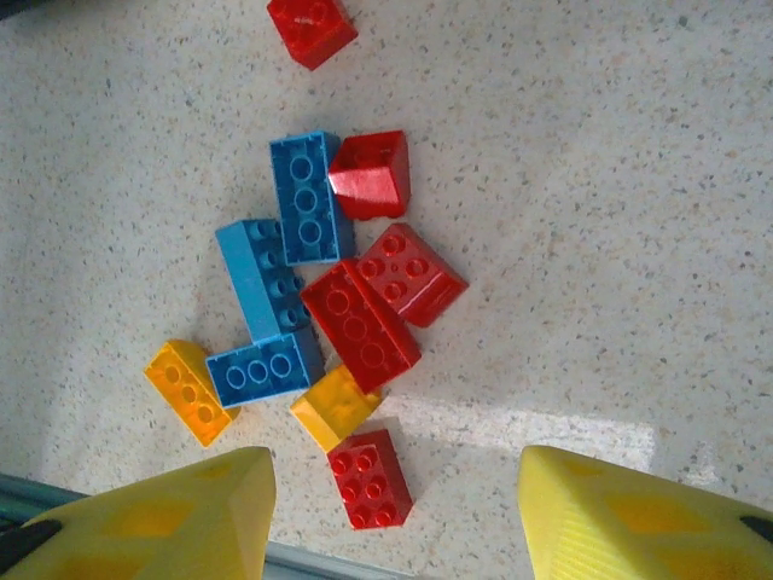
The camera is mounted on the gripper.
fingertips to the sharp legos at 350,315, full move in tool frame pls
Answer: left: 2.1 centimeters, then down: 4.4 centimeters, then forward: 14.3 centimeters
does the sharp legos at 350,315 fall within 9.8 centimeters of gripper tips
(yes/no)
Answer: no
